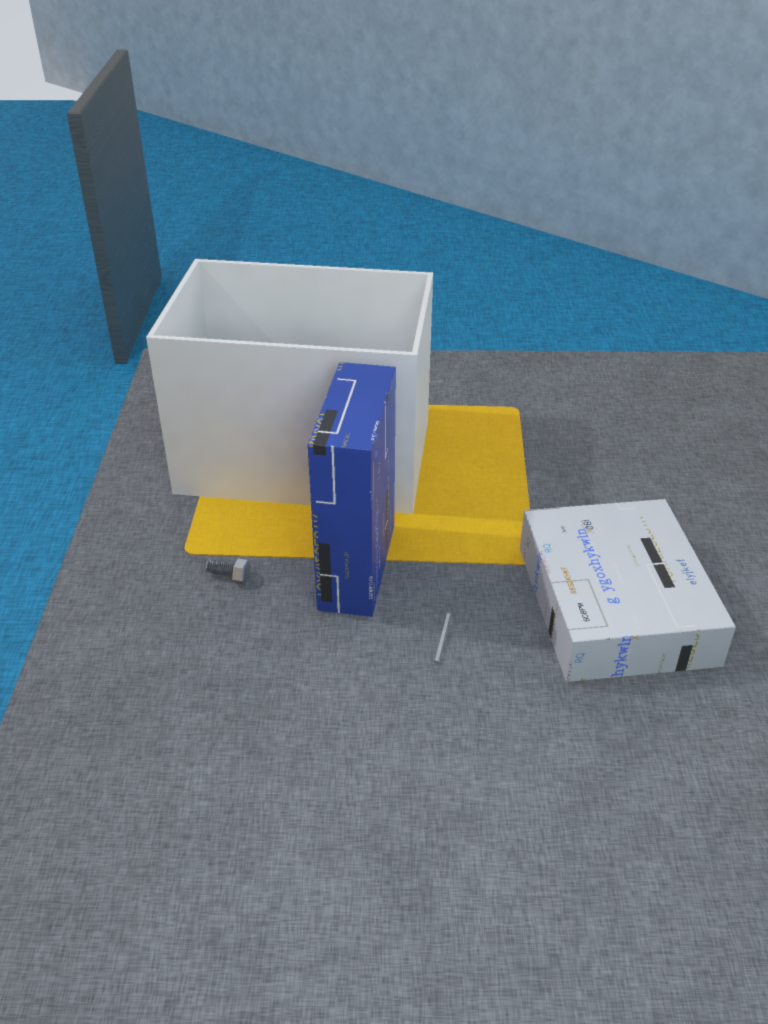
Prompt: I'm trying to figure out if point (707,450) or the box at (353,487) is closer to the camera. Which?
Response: The box at (353,487)

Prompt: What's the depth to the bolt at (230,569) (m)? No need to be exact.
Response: 1.11 meters

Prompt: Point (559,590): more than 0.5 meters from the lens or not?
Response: Yes

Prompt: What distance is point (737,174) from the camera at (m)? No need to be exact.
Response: 3.41 meters

